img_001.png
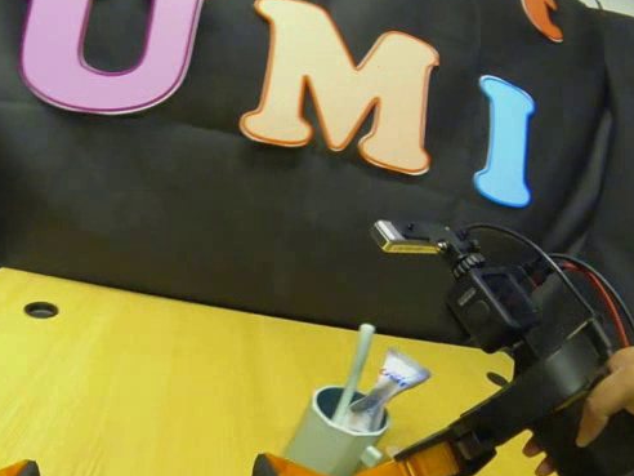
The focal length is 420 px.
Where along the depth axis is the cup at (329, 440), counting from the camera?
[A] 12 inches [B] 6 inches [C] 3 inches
A
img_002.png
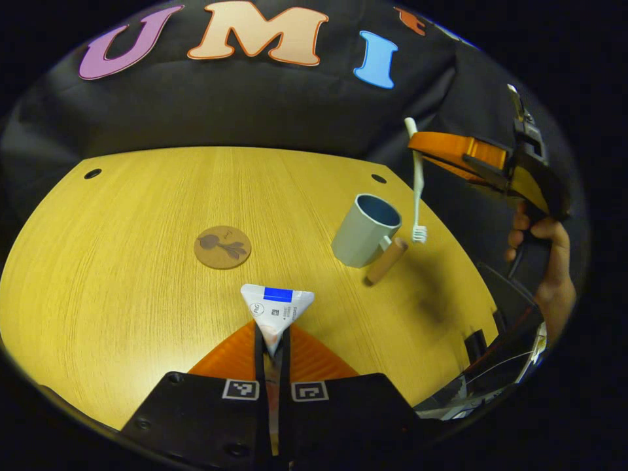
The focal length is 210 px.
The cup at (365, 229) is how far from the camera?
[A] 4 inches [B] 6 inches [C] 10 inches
C
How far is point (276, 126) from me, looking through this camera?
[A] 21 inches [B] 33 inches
A
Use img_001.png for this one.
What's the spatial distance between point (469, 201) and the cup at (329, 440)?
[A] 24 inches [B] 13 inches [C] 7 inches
A
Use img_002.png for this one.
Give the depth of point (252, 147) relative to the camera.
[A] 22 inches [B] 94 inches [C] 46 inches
A
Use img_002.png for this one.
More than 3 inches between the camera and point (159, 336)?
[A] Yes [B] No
A
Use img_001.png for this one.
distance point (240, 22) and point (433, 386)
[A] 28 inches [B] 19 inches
A
